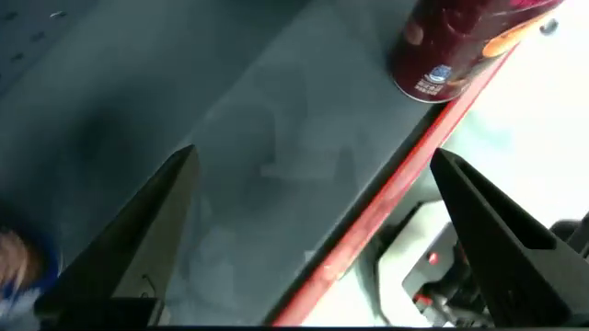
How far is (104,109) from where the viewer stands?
0.25 meters

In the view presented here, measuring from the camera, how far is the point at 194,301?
0.21m

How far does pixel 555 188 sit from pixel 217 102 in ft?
4.29

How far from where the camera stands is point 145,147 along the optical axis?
0.24 metres

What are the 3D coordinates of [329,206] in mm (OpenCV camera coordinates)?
(26, 26, 220)

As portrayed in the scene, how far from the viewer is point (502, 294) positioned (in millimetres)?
83

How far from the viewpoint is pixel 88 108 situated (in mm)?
250

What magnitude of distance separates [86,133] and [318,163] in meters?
0.19

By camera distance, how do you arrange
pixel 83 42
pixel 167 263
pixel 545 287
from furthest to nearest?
pixel 83 42, pixel 167 263, pixel 545 287

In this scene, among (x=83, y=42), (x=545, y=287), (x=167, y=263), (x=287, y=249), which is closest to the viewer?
(x=545, y=287)

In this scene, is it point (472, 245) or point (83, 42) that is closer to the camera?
point (472, 245)

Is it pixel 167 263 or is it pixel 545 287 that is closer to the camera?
pixel 545 287

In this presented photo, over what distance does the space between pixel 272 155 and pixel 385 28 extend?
0.465 ft

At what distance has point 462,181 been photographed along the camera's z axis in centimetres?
10.3

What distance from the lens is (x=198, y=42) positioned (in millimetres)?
257

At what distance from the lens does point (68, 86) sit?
25.6 cm

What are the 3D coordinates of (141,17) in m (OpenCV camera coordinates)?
(-0.136, -0.138, 0.266)

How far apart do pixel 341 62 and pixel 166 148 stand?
0.517ft

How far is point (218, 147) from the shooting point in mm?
237

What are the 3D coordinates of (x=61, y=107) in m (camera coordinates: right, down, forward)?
(-0.197, -0.055, 0.253)

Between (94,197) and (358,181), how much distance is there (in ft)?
0.68

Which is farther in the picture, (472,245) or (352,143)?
(352,143)

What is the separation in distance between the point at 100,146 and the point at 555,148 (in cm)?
142.8
